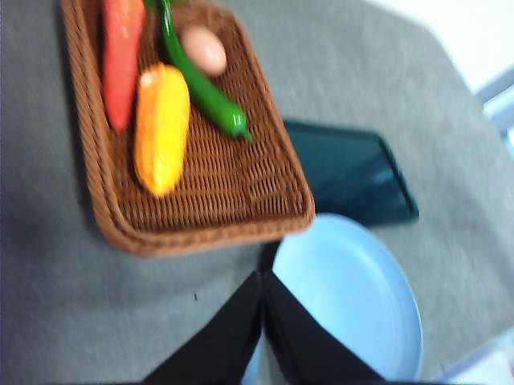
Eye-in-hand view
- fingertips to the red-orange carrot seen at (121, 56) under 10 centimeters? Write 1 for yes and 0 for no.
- 0
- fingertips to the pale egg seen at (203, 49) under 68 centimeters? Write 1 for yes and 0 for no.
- 1
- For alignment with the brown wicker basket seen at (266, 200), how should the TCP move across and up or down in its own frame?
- right by 0.2 centimeters; down by 6.7 centimeters
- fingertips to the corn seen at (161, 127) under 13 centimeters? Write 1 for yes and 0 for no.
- 0
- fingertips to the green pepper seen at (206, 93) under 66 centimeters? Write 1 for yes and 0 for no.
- 1
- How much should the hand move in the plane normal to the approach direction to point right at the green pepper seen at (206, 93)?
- left by 6.1 centimeters; up by 3.5 centimeters
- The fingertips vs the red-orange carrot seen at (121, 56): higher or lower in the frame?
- lower
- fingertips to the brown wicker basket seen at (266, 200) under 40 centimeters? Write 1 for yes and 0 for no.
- 1
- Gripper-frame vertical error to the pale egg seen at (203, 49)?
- up by 7.8 centimeters
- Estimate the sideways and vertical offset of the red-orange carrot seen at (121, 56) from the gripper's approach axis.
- left by 12.9 centimeters; up by 7.1 centimeters
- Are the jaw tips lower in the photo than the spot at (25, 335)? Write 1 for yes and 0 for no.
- 0
